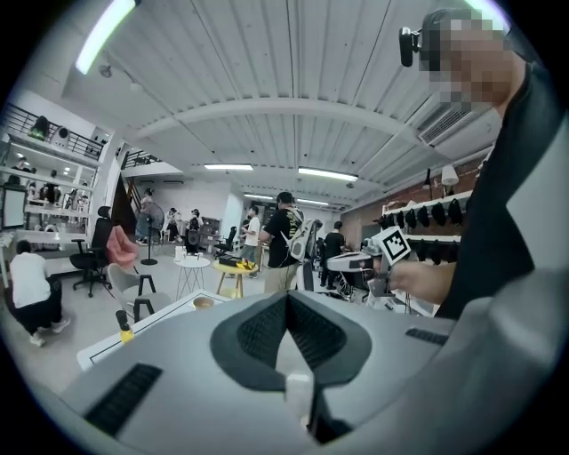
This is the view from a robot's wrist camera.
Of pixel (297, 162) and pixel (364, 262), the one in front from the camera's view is pixel (364, 262).
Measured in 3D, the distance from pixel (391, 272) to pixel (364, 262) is 0.2 feet.
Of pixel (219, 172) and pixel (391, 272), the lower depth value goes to pixel (391, 272).
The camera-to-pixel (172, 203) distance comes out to 13.8 feet.
